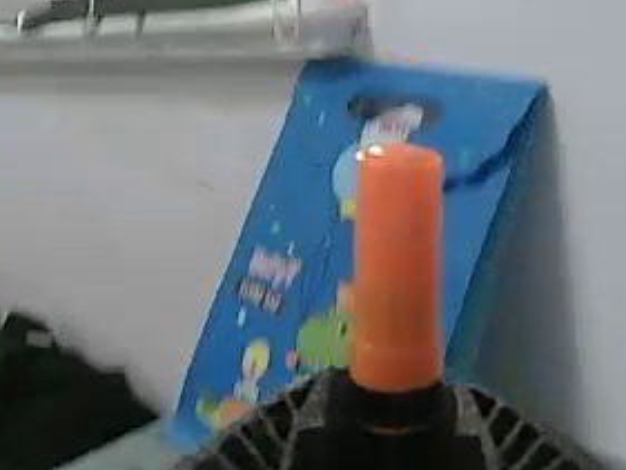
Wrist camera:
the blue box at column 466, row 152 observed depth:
53.6 centimetres.
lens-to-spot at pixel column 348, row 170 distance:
60.1 centimetres.
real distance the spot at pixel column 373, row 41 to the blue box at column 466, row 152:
11.8 centimetres.
